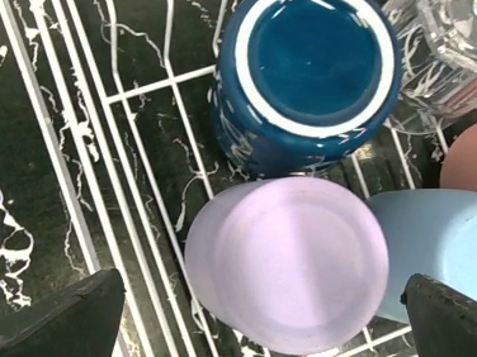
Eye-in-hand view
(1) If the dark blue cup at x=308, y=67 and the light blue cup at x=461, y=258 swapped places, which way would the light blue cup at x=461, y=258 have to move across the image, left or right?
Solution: left
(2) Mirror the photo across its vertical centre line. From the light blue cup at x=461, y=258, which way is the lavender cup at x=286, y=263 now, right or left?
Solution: right
